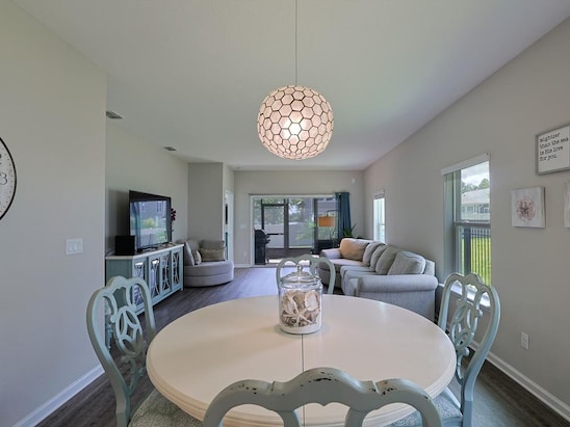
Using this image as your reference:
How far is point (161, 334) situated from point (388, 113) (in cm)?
340

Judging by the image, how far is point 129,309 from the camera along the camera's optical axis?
1.56m

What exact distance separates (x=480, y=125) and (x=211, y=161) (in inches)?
204

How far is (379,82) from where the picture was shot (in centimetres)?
275

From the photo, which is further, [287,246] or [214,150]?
[287,246]

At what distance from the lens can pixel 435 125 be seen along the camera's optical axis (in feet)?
12.2

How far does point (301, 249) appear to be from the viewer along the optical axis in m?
8.59

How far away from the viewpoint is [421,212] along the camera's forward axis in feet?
13.6

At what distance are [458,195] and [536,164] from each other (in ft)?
4.19

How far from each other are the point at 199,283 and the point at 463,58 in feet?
17.0

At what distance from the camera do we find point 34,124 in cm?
197

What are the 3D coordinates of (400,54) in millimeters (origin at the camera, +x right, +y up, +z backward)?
(913, 1250, -2271)

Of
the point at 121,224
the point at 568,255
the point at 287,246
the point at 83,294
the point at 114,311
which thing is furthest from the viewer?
the point at 287,246

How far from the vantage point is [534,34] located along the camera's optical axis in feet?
6.59

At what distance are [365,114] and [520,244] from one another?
217cm

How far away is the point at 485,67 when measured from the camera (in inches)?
95.9

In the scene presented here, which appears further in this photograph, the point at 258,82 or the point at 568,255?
the point at 258,82

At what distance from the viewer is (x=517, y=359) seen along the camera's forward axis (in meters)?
2.29

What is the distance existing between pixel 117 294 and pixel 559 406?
13.4ft

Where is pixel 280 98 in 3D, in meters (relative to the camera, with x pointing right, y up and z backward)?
(-0.02, 0.61, -1.54)

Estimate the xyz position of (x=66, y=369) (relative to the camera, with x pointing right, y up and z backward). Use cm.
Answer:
(-161, -115, -218)

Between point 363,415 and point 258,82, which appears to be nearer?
point 363,415

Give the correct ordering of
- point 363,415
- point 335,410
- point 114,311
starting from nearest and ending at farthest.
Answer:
point 363,415 < point 335,410 < point 114,311
